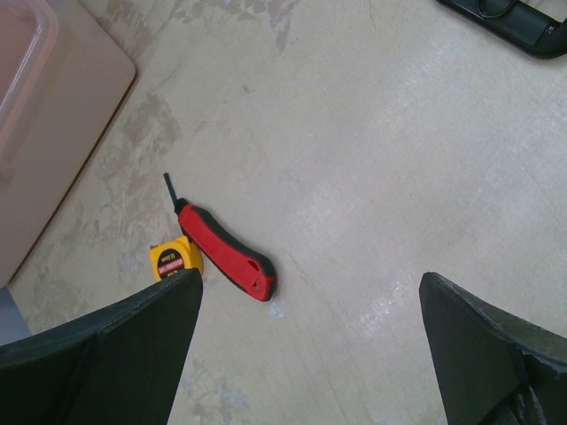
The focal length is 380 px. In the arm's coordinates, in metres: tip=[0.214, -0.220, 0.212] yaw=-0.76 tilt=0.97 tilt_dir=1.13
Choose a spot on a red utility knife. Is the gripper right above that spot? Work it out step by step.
Red utility knife: at (247, 267)
Going straight down, the gripper lands at: (417, 255)
Gap right in the picture ≈ -0.162 m
Gap up in the picture ≈ -0.016 m
Picture right, in the arm's axes = (cos(yaw), sin(yaw)) = (cos(-0.76), sin(-0.76)) = (0.725, -0.689)
Picture up, in the arm's axes = (-sin(yaw), cos(yaw)) = (0.689, 0.725)
Move = gap right × picture right + gap up × picture up = -0.162 × (0.725, -0.689) + (-0.016) × (0.689, 0.725) = (-0.128, 0.100) m
New position = tip + move = (0.214, -0.220) + (-0.128, 0.100) = (0.086, -0.120) m
Distance to move = √((-0.128)² + 0.100²) = 0.162 m
Lined up (within 0.02 m)? 0.162 ≥ 0.02, so no
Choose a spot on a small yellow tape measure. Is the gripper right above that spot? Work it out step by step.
Small yellow tape measure: at (176, 256)
Going straight down, the gripper lands at: (417, 255)
Gap right in the picture ≈ -0.253 m
Gap up in the picture ≈ -0.006 m
Picture right, in the arm's axes = (cos(yaw), sin(yaw)) = (cos(-0.76), sin(-0.76)) = (0.725, -0.689)
Picture up, in the arm's axes = (-sin(yaw), cos(yaw)) = (0.689, 0.725)
Move = gap right × picture right + gap up × picture up = -0.253 × (0.725, -0.689) + (-0.006) × (0.689, 0.725) = (-0.188, 0.170) m
New position = tip + move = (0.214, -0.220) + (-0.188, 0.170) = (0.026, -0.050) m
Distance to move = √((-0.188)² + 0.170²) = 0.253 m
Lined up (within 0.02 m)? 0.253 ≥ 0.02, so no
